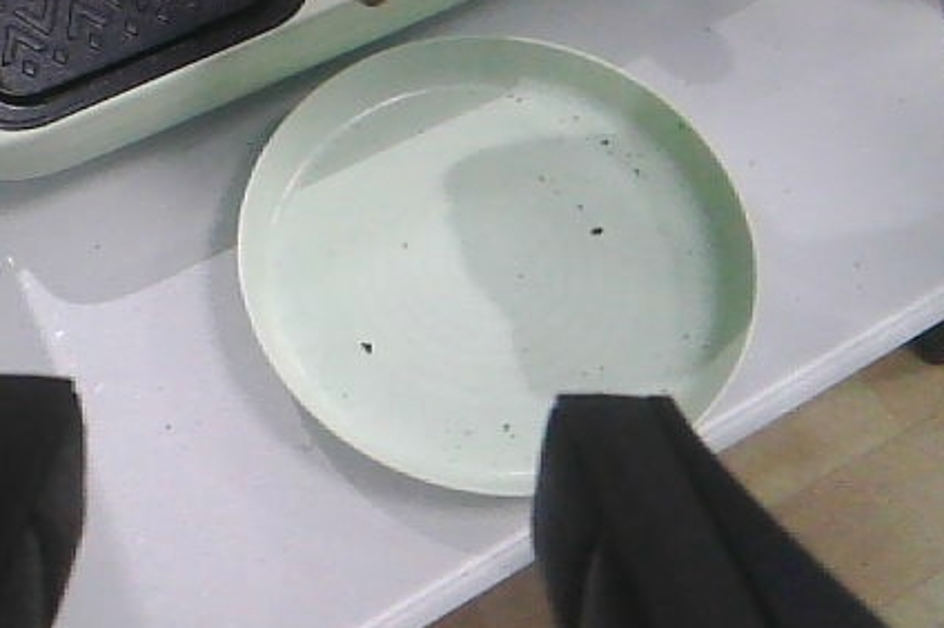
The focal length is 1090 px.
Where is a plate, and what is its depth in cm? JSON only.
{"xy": [488, 230], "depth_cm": 42.3}
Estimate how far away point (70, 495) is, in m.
0.11
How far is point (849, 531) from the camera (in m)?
1.11
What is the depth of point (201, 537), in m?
0.37
